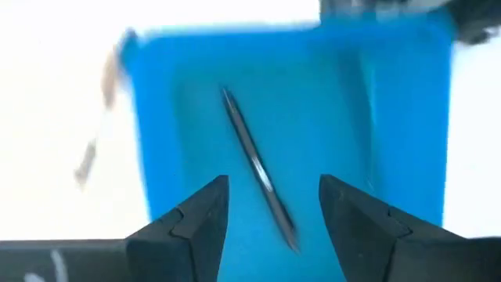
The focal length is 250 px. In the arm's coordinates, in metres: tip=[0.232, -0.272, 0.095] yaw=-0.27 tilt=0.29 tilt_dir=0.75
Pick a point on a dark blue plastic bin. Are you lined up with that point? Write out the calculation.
Dark blue plastic bin: pixel (314, 110)
Going straight down, the gripper lands at: (246, 154)
Gap right in the image: about 0.058 m
Gap up in the image: about 0.036 m
Image right, in the arm's axes = (cos(yaw), sin(yaw)) = (cos(-0.27), sin(-0.27)) = (0.964, -0.267)
Image up, in the arm's axes = (-sin(yaw), cos(yaw)) = (0.267, 0.964)
Move = gap right * image right + gap up * image up = 0.058 * (0.964, -0.267) + 0.036 * (0.267, 0.964) = (0.066, 0.019) m
Goal = tip + move = (0.232, -0.272) + (0.066, 0.019) = (0.298, -0.253) m
Distance to move = sqrt(0.066^2 + 0.019^2) = 0.069 m
Lined up (within 0.02 m)? 0.069 >= 0.02, so no
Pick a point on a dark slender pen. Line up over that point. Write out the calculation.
Dark slender pen: pixel (258, 169)
Going straight down, the gripper lands at: (246, 154)
Gap right in the image: about 0.010 m
Gap up in the image: about -0.013 m
Image right, in the arm's axes = (cos(yaw), sin(yaw)) = (cos(-0.27), sin(-0.27)) = (0.964, -0.267)
Image up, in the arm's axes = (-sin(yaw), cos(yaw)) = (0.267, 0.964)
Move = gap right * image right + gap up * image up = 0.010 * (0.964, -0.267) + (-0.013) * (0.267, 0.964) = (0.006, -0.015) m
Goal = tip + move = (0.232, -0.272) + (0.006, -0.015) = (0.238, -0.287) m
Distance to move = sqrt(0.006^2 + (-0.015)^2) = 0.016 m
Lined up already (within 0.02 m)? 0.016 < 0.02, so yes
